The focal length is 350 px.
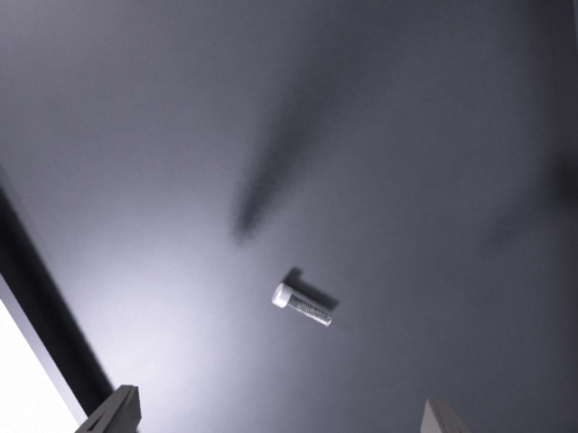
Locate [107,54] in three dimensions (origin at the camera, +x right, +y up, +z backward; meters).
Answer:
(-0.067, 0.059, -0.129)

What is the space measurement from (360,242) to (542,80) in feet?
0.29

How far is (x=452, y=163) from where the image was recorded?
0.453 feet

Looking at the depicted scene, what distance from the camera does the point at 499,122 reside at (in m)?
0.13

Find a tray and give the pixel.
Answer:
[304, 190]

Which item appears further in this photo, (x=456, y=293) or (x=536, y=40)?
(x=456, y=293)

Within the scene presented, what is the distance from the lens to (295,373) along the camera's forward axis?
16.8cm

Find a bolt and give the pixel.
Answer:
(298,303)

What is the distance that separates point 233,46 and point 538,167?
12.6 centimetres

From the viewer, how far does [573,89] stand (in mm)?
121

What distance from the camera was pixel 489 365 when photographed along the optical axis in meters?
0.17

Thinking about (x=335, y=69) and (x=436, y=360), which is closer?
(x=335, y=69)

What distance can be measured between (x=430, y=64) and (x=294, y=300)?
106mm

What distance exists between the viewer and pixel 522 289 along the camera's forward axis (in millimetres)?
153

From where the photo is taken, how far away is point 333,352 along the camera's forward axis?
164 millimetres

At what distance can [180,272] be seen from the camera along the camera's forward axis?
15.4 cm

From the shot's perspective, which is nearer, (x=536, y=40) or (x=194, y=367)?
(x=536, y=40)

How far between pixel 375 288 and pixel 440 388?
64mm

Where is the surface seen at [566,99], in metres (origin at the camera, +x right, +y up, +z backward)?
(0.099, 0.042, -0.125)
